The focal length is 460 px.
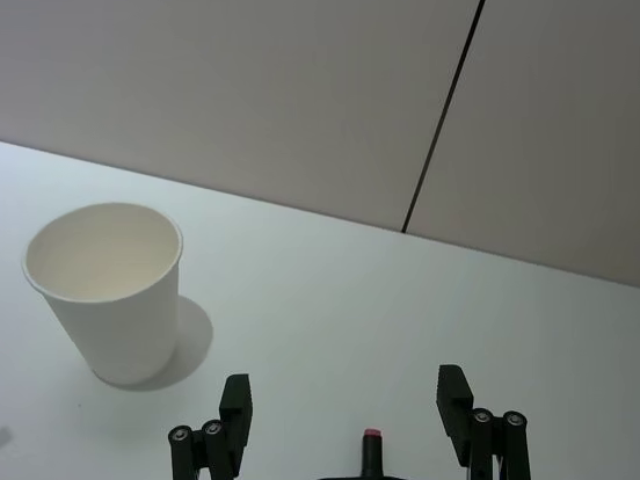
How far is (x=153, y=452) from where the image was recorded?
13.42 inches

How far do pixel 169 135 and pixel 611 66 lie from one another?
18.57 inches

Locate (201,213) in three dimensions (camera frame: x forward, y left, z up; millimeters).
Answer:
(556, 143, 31)

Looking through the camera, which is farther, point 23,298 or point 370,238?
point 370,238

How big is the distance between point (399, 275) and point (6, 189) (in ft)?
1.501

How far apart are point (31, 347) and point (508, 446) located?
394mm

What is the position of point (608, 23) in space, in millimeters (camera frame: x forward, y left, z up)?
(399, -258, 194)

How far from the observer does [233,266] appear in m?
0.500

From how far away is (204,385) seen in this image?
38.6 cm

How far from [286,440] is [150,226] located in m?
0.201

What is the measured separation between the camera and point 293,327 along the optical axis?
1.475 feet

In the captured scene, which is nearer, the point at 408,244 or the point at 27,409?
the point at 27,409

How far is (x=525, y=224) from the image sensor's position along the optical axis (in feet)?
1.800

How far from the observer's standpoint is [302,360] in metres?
0.422

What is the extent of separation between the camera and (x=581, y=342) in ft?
1.627

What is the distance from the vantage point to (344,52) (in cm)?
45.5

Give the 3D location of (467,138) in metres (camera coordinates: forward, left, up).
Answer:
(0.492, -0.161, 0.111)

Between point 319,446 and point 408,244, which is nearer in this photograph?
point 319,446

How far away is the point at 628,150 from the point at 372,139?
0.892 feet

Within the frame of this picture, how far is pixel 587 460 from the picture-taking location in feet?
1.301

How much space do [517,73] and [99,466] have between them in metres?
0.494
